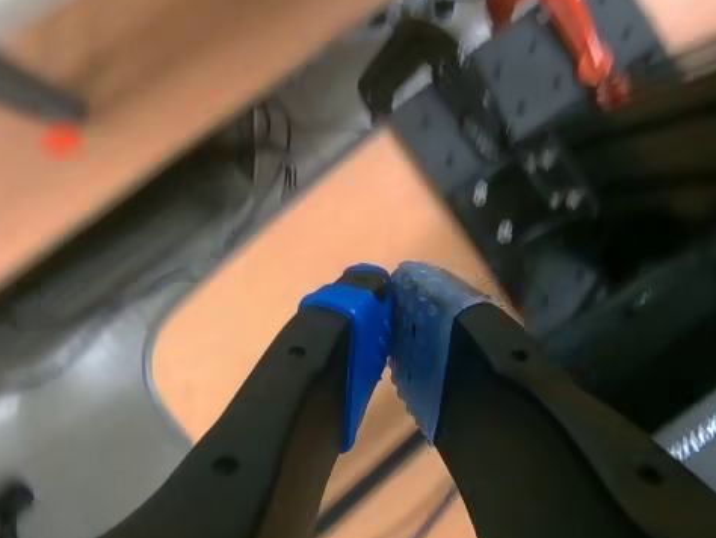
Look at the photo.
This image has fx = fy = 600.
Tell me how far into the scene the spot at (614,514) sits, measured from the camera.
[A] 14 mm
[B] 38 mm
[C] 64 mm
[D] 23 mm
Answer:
C
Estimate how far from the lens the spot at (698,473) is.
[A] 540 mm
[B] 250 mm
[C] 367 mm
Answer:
C
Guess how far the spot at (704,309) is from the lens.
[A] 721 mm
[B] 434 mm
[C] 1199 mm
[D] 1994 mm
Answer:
B
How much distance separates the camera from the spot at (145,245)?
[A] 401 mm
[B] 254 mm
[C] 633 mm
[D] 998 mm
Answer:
C
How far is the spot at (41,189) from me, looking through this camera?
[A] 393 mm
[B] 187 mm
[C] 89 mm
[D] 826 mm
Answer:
A
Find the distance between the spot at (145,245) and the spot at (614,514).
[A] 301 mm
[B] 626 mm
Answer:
B
